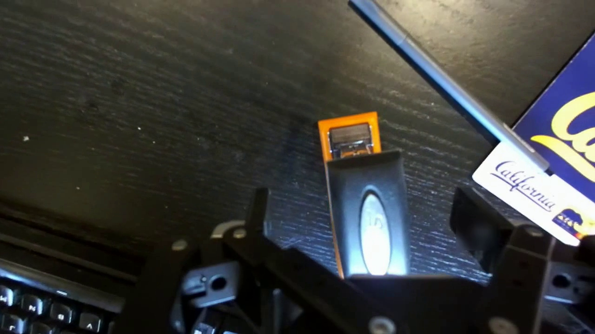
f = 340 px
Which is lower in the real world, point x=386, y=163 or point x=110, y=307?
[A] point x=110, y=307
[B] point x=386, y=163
A

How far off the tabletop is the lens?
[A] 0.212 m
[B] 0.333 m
A

